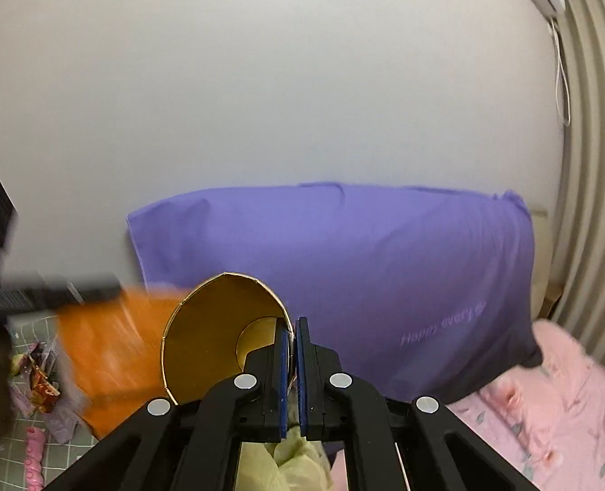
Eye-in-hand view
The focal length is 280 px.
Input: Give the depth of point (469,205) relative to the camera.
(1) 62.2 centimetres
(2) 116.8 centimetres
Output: (1)
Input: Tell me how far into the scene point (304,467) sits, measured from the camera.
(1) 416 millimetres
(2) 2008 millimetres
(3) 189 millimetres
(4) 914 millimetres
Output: (3)
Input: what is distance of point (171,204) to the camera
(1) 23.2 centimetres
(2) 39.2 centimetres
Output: (2)
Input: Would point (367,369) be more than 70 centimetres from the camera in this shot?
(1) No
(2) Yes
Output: (1)
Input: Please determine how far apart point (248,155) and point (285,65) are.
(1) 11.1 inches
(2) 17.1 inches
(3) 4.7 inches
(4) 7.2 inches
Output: (4)
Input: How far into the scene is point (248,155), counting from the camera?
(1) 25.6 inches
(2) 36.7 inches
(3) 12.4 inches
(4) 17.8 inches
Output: (4)
